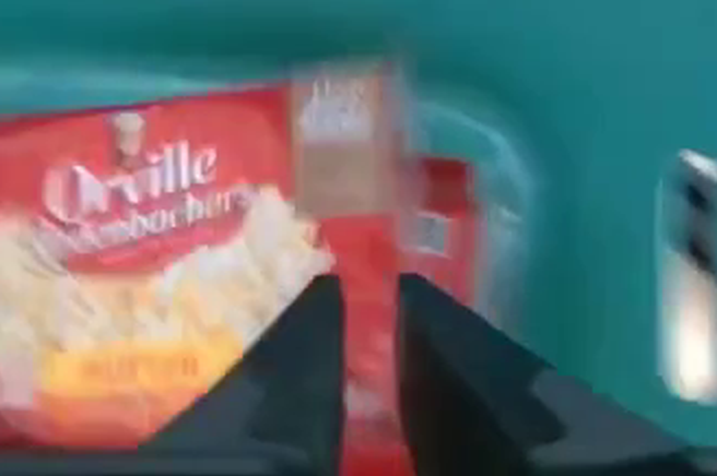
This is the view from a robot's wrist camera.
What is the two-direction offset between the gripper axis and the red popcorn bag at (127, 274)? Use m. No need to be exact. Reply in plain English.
It's 0.06 m left and 0.04 m down in the gripper's frame.

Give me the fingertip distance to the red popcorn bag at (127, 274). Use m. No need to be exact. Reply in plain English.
Close to 0.12 m.

